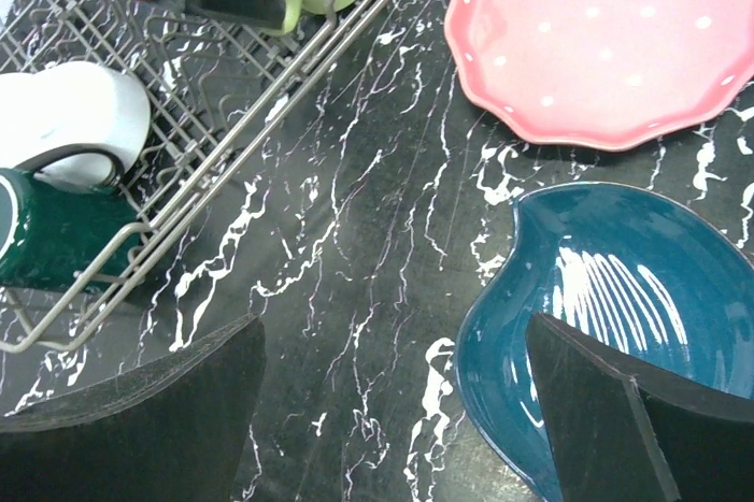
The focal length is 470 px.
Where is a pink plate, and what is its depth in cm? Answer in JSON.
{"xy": [600, 74], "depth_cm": 28.8}
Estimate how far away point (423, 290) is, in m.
0.310
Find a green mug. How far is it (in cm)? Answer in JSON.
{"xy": [32, 230], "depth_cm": 30.9}
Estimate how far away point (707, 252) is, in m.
0.237
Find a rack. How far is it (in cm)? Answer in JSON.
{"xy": [185, 54], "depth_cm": 40.5}
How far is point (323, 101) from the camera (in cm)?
36.0
